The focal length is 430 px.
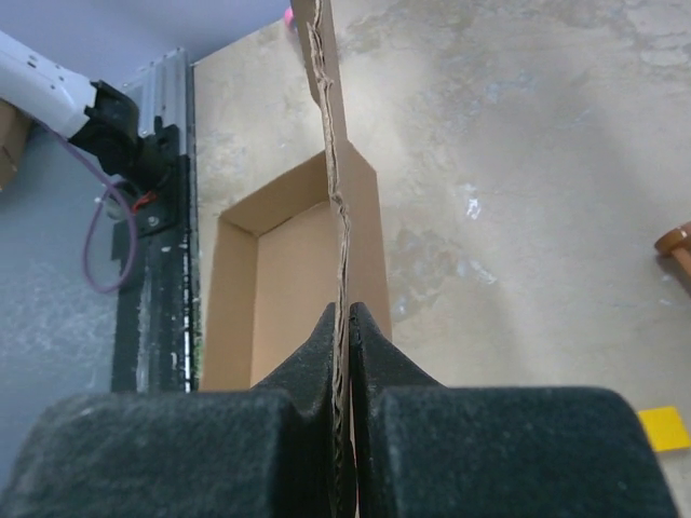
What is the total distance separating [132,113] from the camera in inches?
21.78

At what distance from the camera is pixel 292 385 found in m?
0.08

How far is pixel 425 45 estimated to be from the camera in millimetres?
573

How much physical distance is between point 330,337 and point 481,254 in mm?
348

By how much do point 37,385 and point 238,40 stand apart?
2.047 feet

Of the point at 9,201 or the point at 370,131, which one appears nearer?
the point at 370,131

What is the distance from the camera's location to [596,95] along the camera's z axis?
1.487 ft

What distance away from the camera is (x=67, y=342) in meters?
0.57

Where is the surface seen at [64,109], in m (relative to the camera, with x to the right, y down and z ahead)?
(-0.333, -0.179, 0.483)

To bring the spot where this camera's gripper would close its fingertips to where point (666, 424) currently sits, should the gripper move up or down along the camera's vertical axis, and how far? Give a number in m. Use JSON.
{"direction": "down", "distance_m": 0.102}

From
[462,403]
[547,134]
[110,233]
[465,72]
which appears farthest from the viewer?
[110,233]

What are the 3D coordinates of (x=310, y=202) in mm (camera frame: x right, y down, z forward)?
(-47, -70, 475)

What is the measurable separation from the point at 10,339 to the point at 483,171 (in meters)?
0.70

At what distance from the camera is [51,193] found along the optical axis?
0.73 meters

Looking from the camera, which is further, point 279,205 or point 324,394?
point 279,205

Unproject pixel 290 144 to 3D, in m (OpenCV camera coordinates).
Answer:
(-0.086, -0.167, 0.586)

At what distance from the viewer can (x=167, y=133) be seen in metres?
0.68

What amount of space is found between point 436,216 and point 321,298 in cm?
15.4

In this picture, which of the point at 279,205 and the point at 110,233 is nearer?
the point at 279,205

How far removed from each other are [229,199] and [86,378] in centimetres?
29.4

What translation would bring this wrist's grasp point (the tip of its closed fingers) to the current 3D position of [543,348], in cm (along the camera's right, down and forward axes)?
(17.0, 5.8, 22.3)

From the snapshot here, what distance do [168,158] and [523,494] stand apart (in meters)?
0.71

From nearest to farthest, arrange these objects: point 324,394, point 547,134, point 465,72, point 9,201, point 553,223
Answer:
point 324,394, point 553,223, point 547,134, point 465,72, point 9,201

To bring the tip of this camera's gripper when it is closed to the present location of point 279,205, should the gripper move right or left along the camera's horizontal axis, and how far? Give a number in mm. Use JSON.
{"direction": "left", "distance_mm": 81}

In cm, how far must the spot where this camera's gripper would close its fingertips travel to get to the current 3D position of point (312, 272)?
30.9

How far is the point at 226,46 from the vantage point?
744 millimetres

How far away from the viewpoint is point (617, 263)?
0.38 metres
